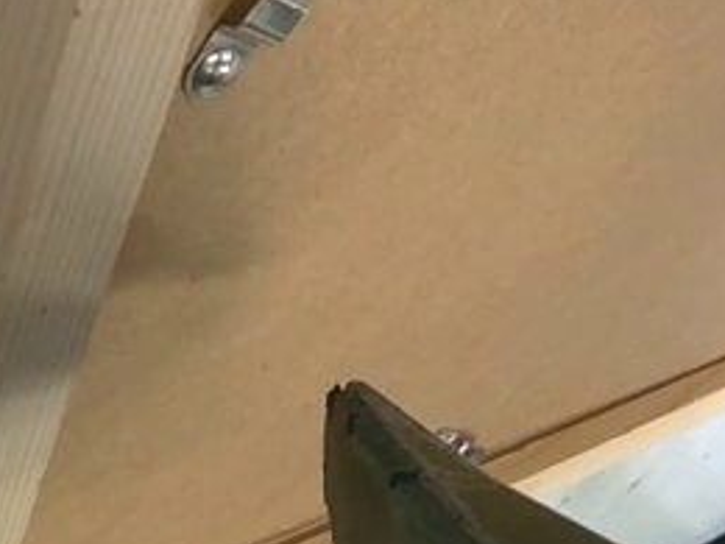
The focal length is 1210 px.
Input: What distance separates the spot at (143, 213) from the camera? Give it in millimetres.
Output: 147 mm
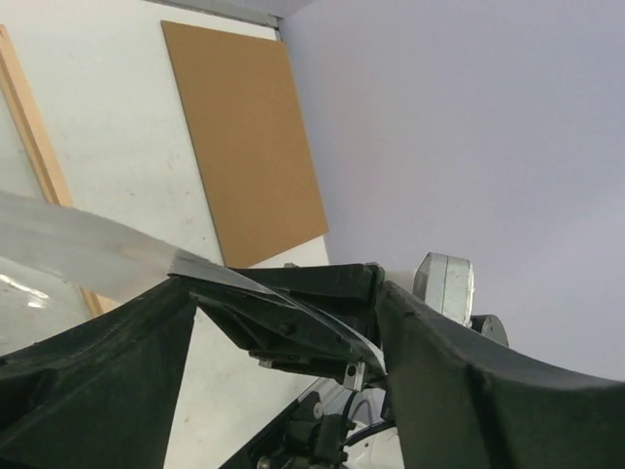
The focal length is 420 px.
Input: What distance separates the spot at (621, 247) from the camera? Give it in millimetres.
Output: 684 mm
